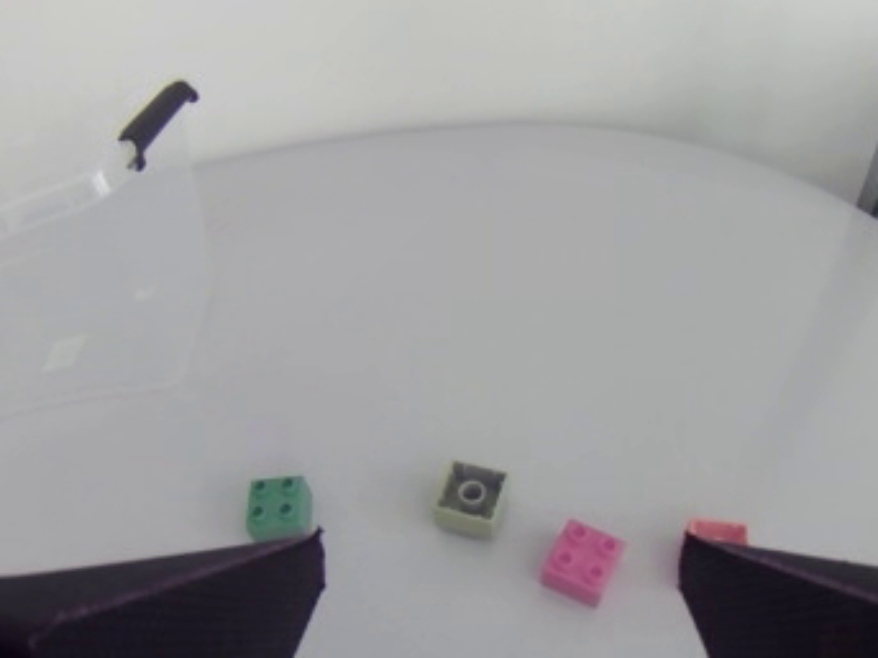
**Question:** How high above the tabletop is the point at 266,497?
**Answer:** It's 19 millimetres up.

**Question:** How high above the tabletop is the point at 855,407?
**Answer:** It's 0 millimetres up.

